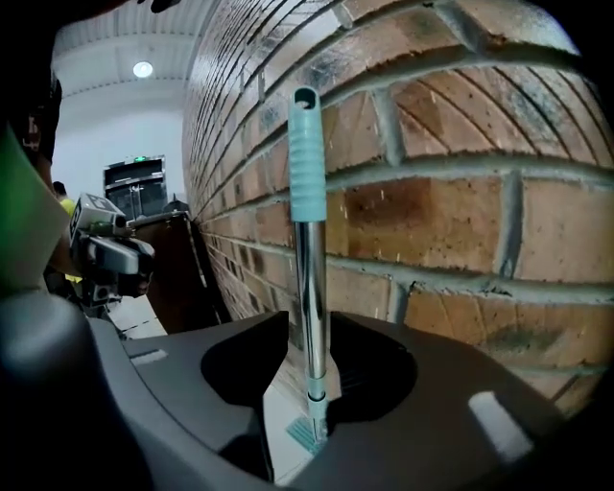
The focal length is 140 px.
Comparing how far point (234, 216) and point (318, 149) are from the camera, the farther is point (234, 216).
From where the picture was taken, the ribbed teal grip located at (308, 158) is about 8.6cm away.
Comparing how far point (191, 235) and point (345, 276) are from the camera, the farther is point (191, 235).
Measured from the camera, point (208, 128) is 31.9cm away.
